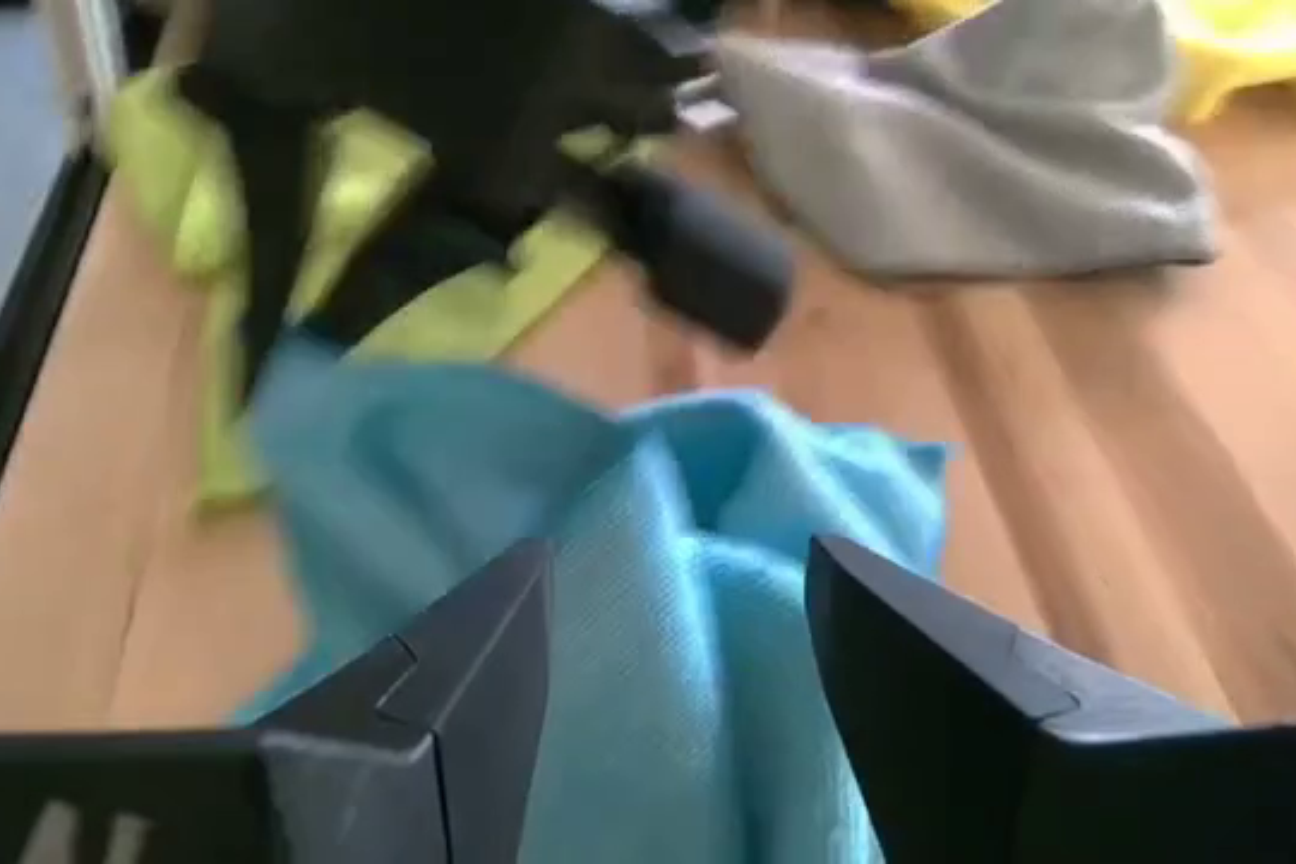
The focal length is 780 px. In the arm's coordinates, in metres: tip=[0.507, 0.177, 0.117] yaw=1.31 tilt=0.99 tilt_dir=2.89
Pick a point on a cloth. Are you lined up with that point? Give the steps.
Cloth: at (966, 152)
Where the gripper would land if lowered straight down: (665, 706)
Error right in the image ≈ 0.131 m
Error up in the image ≈ 0.223 m
Image right, in the arm's axes = (cos(yaw), sin(yaw)) = (cos(1.31), sin(1.31)) = (0.258, 0.966)
Image up, in the arm's axes = (-sin(yaw), cos(yaw)) = (-0.966, 0.258)
Move = error right * image right + error up * image up = 0.131 * (0.258, 0.966) + 0.223 * (-0.966, 0.258) = (-0.182, 0.184) m
Target = tip + move = (0.507, 0.177) + (-0.182, 0.184) = (0.325, 0.361) m
Length of the move = sqrt((-0.182)^2 + 0.184^2) = 0.259 m
Lined up (within 0.02 m)? 0.259 >= 0.02, so no
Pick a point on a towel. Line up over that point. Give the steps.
Towel: at (1254, 44)
Where the gripper would land if lowered straight down: (665, 706)
Error right in the image ≈ 0.279 m
Error up in the image ≈ 0.298 m
Image right, in the arm's axes = (cos(yaw), sin(yaw)) = (cos(1.31), sin(1.31)) = (0.258, 0.966)
Image up, in the arm's axes = (-sin(yaw), cos(yaw)) = (-0.966, 0.258)
Move = error right * image right + error up * image up = 0.279 * (0.258, 0.966) + 0.298 * (-0.966, 0.258) = (-0.216, 0.346) m
Target = tip + move = (0.507, 0.177) + (-0.216, 0.346) = (0.291, 0.523) m
Length of the move = sqrt((-0.216)^2 + 0.346^2) = 0.408 m
Lined up already (within 0.02 m)? 0.408 >= 0.02, so no
